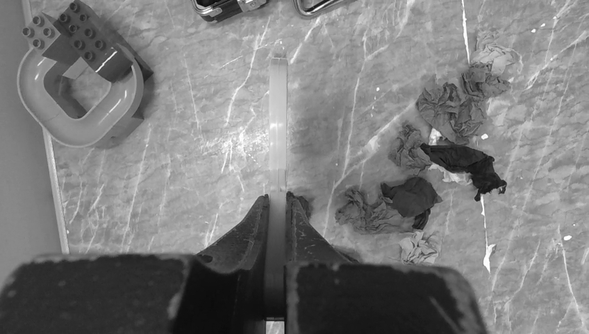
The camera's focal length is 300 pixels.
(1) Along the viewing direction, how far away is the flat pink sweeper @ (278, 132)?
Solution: The flat pink sweeper @ (278, 132) sits about 13.2 cm away.
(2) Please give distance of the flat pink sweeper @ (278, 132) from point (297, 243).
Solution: Approximately 5.8 cm.
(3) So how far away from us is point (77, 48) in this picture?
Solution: 29.8 cm or so.
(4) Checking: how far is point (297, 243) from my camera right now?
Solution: The depth is 8.8 cm.
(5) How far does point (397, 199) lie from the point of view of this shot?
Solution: I'd estimate 31.9 cm.
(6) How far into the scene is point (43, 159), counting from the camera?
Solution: Depth: 38.7 cm.
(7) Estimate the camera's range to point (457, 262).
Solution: Around 33.7 cm.
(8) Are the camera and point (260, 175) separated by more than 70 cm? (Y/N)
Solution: N
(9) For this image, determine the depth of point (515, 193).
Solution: Looks like 32.8 cm.
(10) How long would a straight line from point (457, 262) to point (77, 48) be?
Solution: The distance is about 46.4 cm.
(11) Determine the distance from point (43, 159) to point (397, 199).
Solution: 44.5 cm or so.
